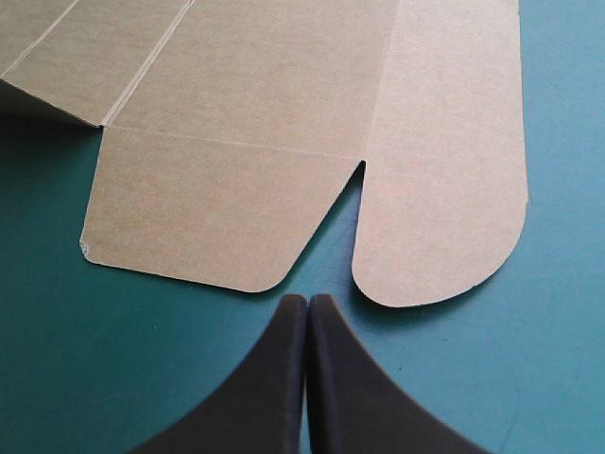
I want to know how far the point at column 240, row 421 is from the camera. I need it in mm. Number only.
67
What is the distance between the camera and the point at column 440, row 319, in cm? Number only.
24.2
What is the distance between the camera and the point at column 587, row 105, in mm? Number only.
335
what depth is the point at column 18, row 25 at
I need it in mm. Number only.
390
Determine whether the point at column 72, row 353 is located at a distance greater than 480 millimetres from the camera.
no
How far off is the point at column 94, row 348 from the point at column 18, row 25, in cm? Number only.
30.0
